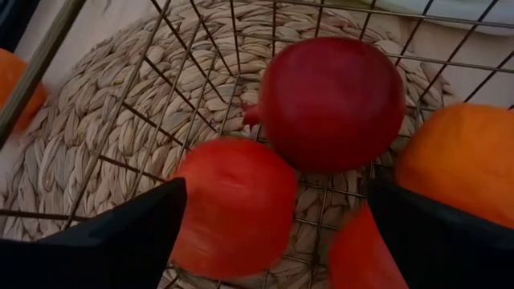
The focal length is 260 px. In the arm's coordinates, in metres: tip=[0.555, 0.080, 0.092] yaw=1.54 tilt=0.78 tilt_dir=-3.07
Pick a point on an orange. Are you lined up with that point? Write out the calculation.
Orange: at (461, 164)
Spot straight below the gripper: (283, 202)
Gap right in the image ≈ 0.083 m
Gap up in the image ≈ 0.014 m
Image right, in the arm's axes = (cos(yaw), sin(yaw)) = (cos(1.54), sin(1.54)) = (0.031, 1.000)
Image up, in the arm's axes = (-sin(yaw), cos(yaw)) = (-1.000, 0.031)
Move = gap right * image right + gap up * image up = 0.083 * (0.031, 1.000) + 0.014 * (-1.000, 0.031) = (-0.011, 0.083) m
New position = tip + move = (0.555, 0.080) + (-0.011, 0.083) = (0.544, 0.163) m
Length of the move = sqrt((-0.011)^2 + 0.083^2) = 0.084 m
Lined up (within 0.02 m)? 0.084 >= 0.02, so no
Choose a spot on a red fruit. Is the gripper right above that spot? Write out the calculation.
Red fruit: at (229, 204)
Spot straight below the gripper: (283, 202)
Gap right in the image ≈ -0.025 m
Gap up in the image ≈ -0.003 m
Image right, in the arm's axes = (cos(yaw), sin(yaw)) = (cos(1.54), sin(1.54)) = (0.031, 1.000)
Image up, in the arm's axes = (-sin(yaw), cos(yaw)) = (-1.000, 0.031)
Move = gap right * image right + gap up * image up = -0.025 * (0.031, 1.000) + (-0.003) * (-1.000, 0.031) = (0.002, -0.025) m
New position = tip + move = (0.555, 0.080) + (0.002, -0.025) = (0.557, 0.055) m
Length of the move = sqrt(0.002^2 + (-0.025)^2) = 0.025 m
Lined up (within 0.02 m)? 0.025 >= 0.02, so no
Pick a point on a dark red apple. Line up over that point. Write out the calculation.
Dark red apple: at (331, 102)
Spot straight below the gripper: (283, 202)
Gap right in the image ≈ 0.024 m
Gap up in the image ≈ 0.041 m
Image right, in the arm's axes = (cos(yaw), sin(yaw)) = (cos(1.54), sin(1.54)) = (0.031, 1.000)
Image up, in the arm's axes = (-sin(yaw), cos(yaw)) = (-1.000, 0.031)
Move = gap right * image right + gap up * image up = 0.024 * (0.031, 1.000) + 0.041 * (-1.000, 0.031) = (-0.040, 0.025) m
New position = tip + move = (0.555, 0.080) + (-0.040, 0.025) = (0.515, 0.105) m
Length of the move = sqrt((-0.040)^2 + 0.025^2) = 0.047 m
Lined up to begin with (within 0.02 m)? 0.047 >= 0.02, so no
